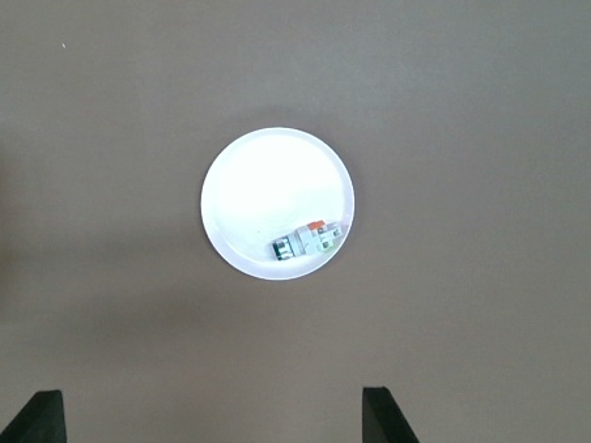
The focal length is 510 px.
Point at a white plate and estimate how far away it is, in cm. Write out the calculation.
Location: (277, 179)
Opposite edges: (202, 203), (353, 203)
Apparent size = 353 - 202 = 151 px
Physical size ≈ 18.4 cm
Distance = focal length × physical size / apparent size = 510 × 18.4 / 151 = 62.1 cm
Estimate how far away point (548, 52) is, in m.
0.597
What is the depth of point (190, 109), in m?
0.612
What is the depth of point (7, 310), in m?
0.649
